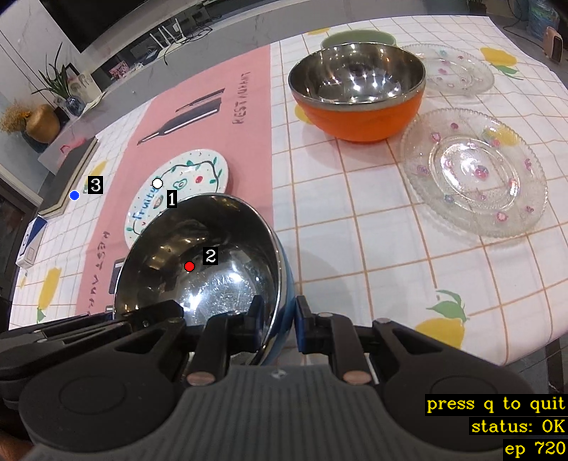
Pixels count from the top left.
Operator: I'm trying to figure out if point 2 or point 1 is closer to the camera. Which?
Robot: point 2
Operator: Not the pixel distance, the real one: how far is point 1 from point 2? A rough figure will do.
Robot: 192 millimeters
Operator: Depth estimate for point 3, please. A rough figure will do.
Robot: 451 millimeters
